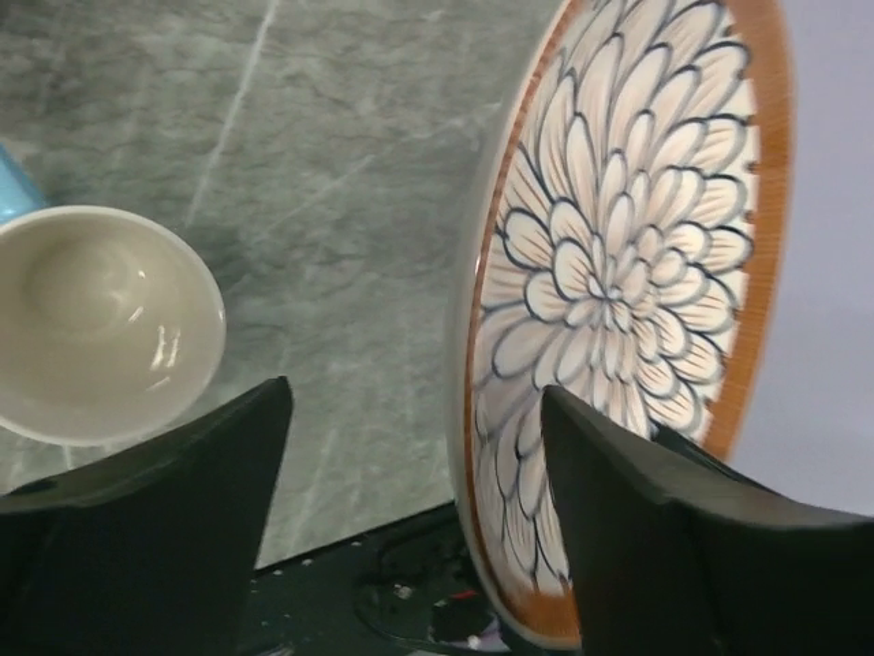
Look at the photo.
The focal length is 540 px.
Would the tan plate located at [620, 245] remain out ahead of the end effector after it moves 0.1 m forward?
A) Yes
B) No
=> B)
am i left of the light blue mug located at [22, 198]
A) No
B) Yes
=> A)
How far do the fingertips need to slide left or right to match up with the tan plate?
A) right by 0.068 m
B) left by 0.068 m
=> A)
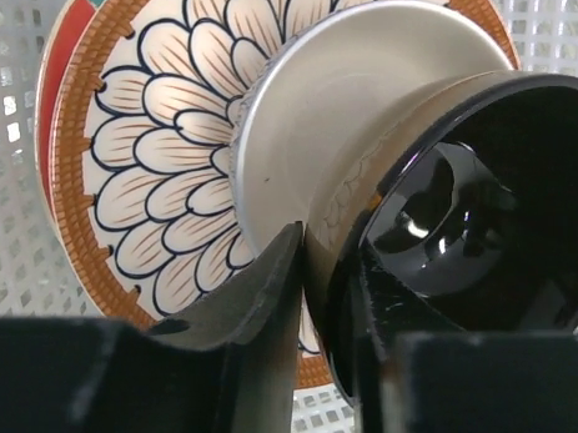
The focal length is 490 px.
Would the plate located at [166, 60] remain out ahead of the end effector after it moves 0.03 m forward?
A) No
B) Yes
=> B)
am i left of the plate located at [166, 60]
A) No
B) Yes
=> A)
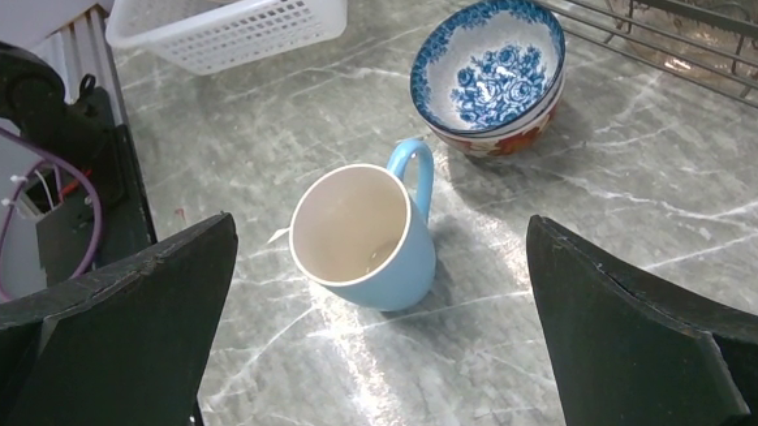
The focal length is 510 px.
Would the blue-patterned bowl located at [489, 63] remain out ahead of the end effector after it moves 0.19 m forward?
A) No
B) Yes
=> B)
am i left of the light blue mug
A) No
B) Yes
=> A)
